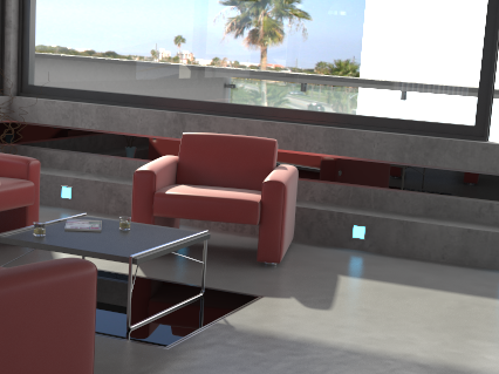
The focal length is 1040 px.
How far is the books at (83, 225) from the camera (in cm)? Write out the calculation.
Endpoints: (65, 224), (101, 225)
True size ≈ 23.8 cm
Size in the image = √((101 − 65)² + (225 − 224)²) = 36 px
Depth = focal length × true size ÷ size in the image = 1040 × 23.8 ÷ 36 = 687.6 cm
